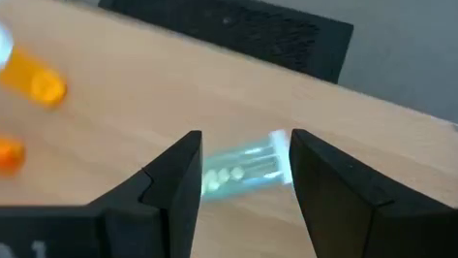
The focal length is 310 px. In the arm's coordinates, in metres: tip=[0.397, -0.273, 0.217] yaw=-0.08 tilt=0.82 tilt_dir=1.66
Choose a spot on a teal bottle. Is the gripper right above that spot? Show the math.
Teal bottle: pixel (243, 168)
Spot straight below the gripper: (260, 177)
Error right in the picture ~ -0.008 m
Error up in the picture ~ 0.005 m
Picture right, in the arm's axes = (cos(yaw), sin(yaw)) = (cos(-0.08), sin(-0.08)) = (0.997, -0.080)
Picture up, in the arm's axes = (-sin(yaw), cos(yaw)) = (0.080, 0.997)
Move = error right * picture right + error up * picture up = -0.008 * (0.997, -0.080) + 0.005 * (0.080, 0.997) = (-0.008, 0.006) m
Target = tip + move = (0.397, -0.273) + (-0.008, 0.006) = (0.389, -0.267) m
Length of the move = sqrt((-0.008)**2 + 0.006**2) = 0.010 m
Lined up (within 0.02 m)? 0.010 < 0.02, so yes
